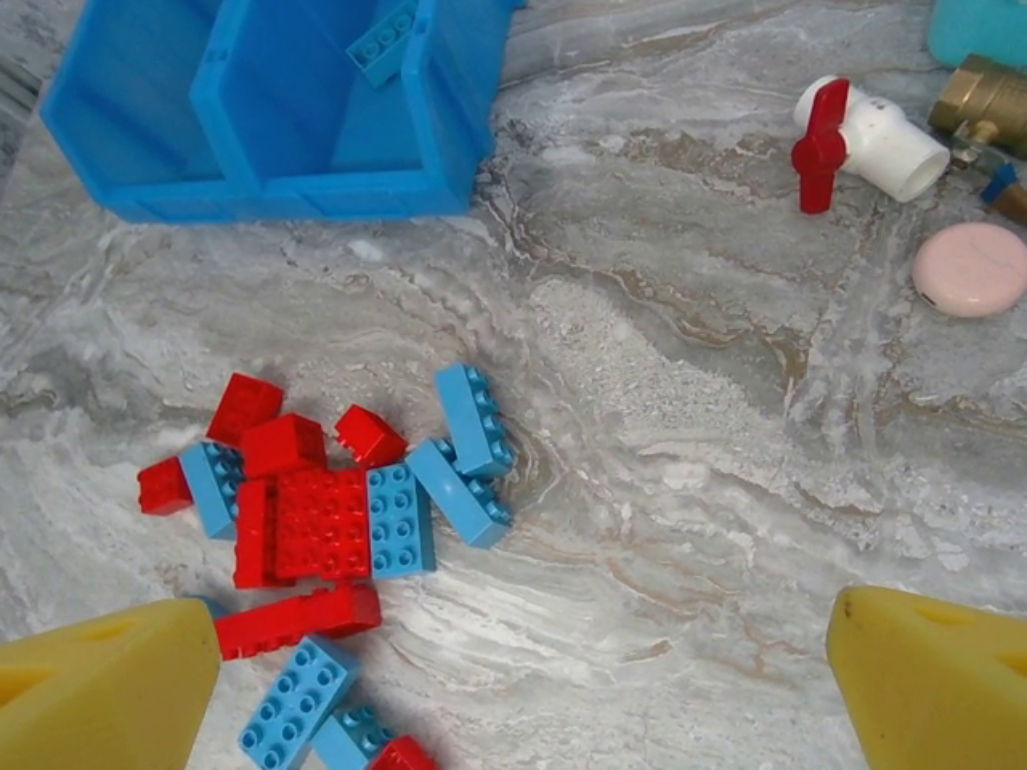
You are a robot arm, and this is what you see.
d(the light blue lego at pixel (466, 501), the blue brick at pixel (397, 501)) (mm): 48
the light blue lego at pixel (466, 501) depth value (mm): 338
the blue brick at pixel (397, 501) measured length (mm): 63
